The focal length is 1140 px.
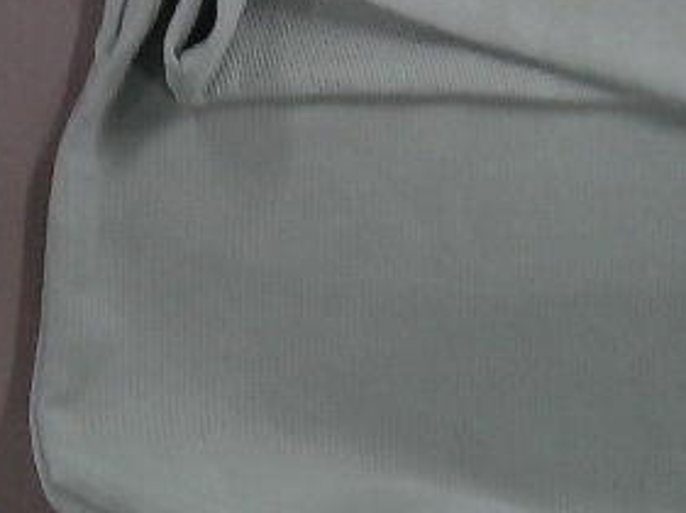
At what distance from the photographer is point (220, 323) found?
0.36 meters

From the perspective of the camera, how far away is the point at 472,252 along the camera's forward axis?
1.250 feet

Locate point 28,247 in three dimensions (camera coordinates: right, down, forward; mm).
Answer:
(-97, -3, 344)

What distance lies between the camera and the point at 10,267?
34.3cm

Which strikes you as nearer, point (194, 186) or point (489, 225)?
point (194, 186)

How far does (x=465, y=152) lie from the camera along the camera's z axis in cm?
38.0

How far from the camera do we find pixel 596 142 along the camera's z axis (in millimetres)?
392

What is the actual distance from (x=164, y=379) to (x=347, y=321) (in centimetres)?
6.2

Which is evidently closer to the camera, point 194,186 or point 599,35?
point 194,186

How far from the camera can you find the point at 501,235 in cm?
38.4

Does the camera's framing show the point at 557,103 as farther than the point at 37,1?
Yes

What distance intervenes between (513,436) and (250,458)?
89 millimetres

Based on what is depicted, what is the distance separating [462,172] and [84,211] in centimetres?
12.5

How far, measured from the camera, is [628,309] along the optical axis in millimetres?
394

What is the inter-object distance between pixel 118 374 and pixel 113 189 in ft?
0.19

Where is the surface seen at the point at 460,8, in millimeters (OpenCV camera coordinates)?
(39, -83, 378)

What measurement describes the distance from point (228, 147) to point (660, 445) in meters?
0.18

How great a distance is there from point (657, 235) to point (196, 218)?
0.16 m

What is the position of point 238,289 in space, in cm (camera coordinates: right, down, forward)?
(-3.3, 1.0, 36.1)

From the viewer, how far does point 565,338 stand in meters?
0.39

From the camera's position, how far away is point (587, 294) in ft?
1.28
